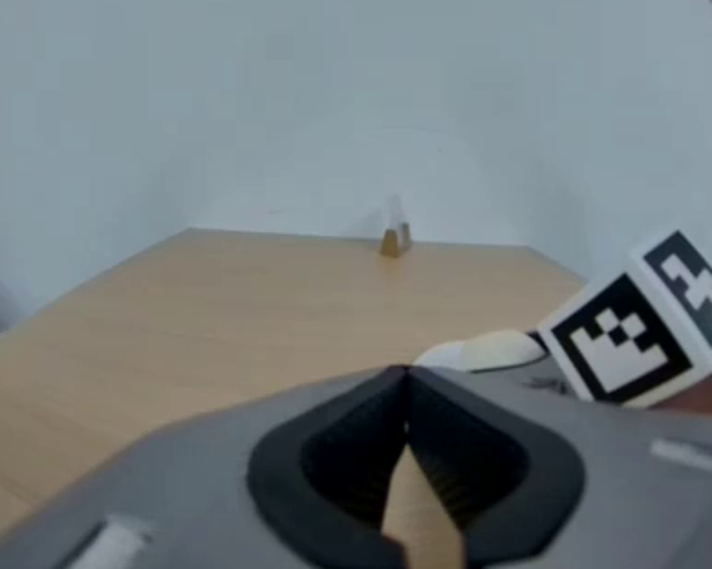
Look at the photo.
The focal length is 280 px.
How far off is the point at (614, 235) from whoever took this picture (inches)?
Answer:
~28.7 inches
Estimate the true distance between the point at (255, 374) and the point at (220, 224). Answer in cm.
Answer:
~52.5 centimeters
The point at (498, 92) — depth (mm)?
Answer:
~540 millimeters
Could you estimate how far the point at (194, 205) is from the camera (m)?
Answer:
~0.653 meters
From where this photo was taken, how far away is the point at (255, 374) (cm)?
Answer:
~27.9 centimeters
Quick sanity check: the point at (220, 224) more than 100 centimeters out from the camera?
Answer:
No
